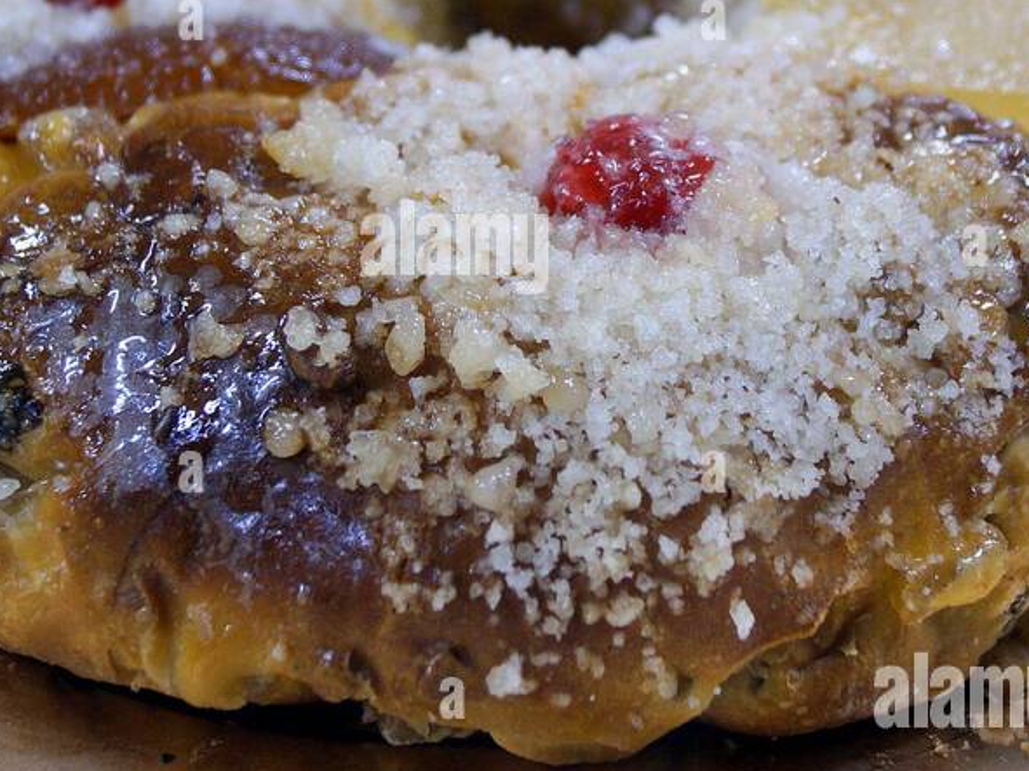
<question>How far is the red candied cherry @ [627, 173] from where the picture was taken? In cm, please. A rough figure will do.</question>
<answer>Roughly 44cm</answer>
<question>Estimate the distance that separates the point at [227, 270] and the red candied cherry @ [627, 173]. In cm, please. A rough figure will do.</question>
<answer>Roughly 6cm</answer>
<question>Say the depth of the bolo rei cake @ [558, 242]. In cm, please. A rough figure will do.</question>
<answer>Roughly 43cm</answer>
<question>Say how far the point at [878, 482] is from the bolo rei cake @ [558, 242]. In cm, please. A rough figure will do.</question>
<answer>Roughly 5cm</answer>
